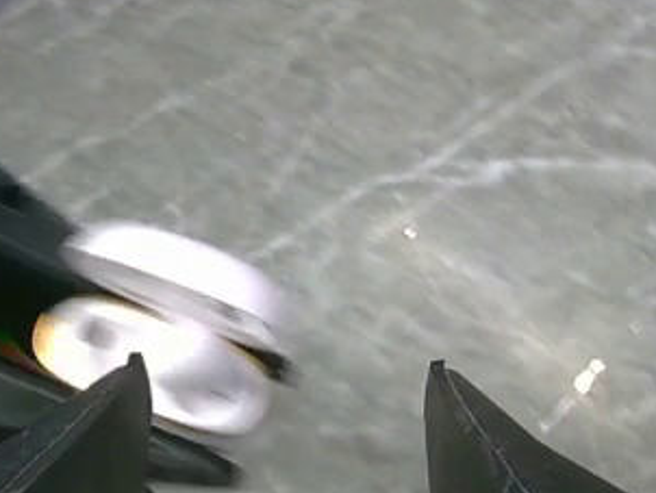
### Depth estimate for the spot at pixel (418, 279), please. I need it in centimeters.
~47.0 cm

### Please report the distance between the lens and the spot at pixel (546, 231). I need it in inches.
~18.0 in

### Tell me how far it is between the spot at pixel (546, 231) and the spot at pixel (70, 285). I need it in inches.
~12.1 in

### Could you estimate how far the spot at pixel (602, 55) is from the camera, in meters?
~0.485 m

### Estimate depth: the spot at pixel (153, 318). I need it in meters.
~0.197 m

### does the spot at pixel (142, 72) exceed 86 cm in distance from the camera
No

